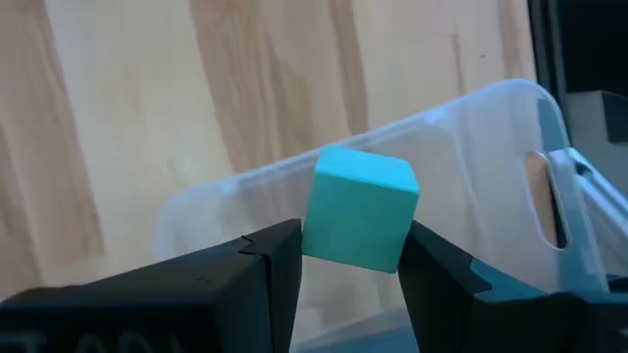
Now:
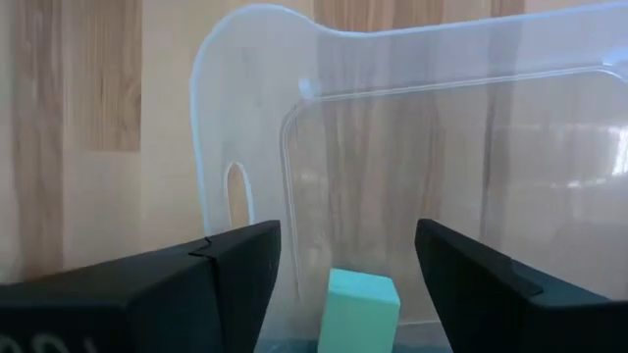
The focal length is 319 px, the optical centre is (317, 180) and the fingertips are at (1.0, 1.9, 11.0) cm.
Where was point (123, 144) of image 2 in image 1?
[91, 251]
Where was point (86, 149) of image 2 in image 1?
[61, 262]
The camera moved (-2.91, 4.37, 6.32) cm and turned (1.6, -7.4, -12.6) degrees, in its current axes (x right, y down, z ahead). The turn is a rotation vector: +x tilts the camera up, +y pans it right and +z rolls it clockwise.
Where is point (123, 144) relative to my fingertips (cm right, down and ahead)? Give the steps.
Same point in image 1: (91, 251)
Lens distortion: small
Corrected for the turn = (91, 251) rotated by (-1.6, 7.4, 12.6) degrees = (137, 211)
Parallax in y = 211 - 144 = 67 px
Pixels from centre = 211 - 180 = 31 px
Depth = (focal length * move down - pixels from centre * move ahead) / parallax = (319 * 4.37 - 31 * 6.32) / 67 = (1394.03 - 195.92) / 67 = 1198.11 / 67 = 17.9 cm
Right of the camera = (x - centre x) * depth / focal length = (123 - 317) * 17.9 / 319 = -10.9 cm
Down from the camera = (y - centre y) * depth / focal length = (144 - 180) * 17.9 / 319 = -2.0 cm
Offset = (right, down, depth) - fingertips = (-10.9, -2.0, 17.9) - (1.0, 1.9, 11.0) = (-11.9, -3.9, 6.9) cm
Between the fingers? no
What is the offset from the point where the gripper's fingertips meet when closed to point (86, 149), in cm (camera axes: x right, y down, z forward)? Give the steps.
Same point in image 1: (61, 262)
Lens distortion: small
Corrected for the turn = (61, 262) rotated by (-1.6, 7.4, 12.6) degrees = (110, 215)
Parallax in y = 215 - 149 = 66 px
Pixels from centre = 215 - 180 = 35 px
Depth = (focal length * move down - pixels from centre * move ahead) / parallax = (319 * 4.37 - 35 * 6.32) / 66 = (1394.03 - 221.2) / 66 = 1172.83 / 66 = 17.8 cm
Right of the camera = (x - centre x) * depth / focal length = (86 - 317) * 17.8 / 319 = -12.9 cm
Down from the camera = (y - centre y) * depth / focal length = (149 - 180) * 17.8 / 319 = -1.7 cm
Offset = (right, down, depth) - fingertips = (-12.9, -1.7, 17.8) - (1.0, 1.9, 11.0) = (-13.9, -3.6, 6.8) cm
Between the fingers? no
